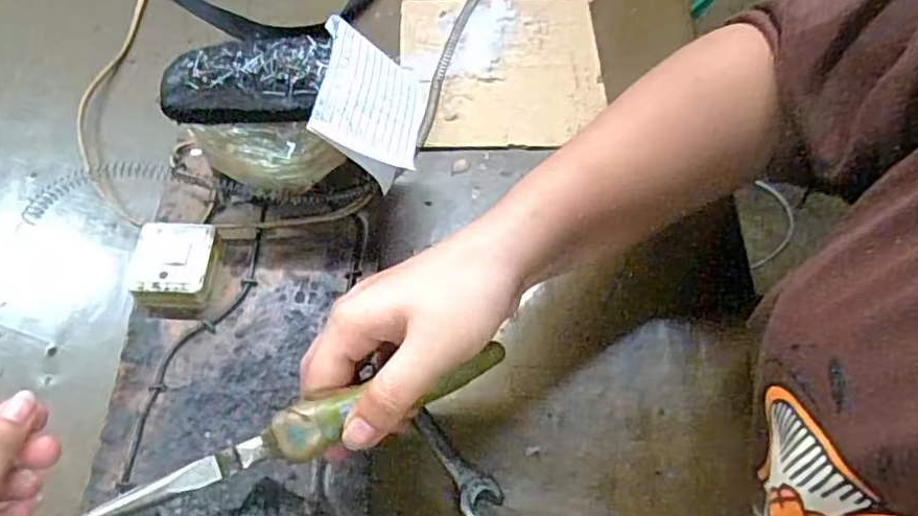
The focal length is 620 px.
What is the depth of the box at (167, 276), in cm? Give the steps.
Endpoints: (171, 223), (171, 317)
Physical size ≈ 5.7 cm
Size in the image = 317 - 223 = 94 px
Depth = focal length * physical size / size in the image = 620 * 5.7 / 94 = 37.6 cm
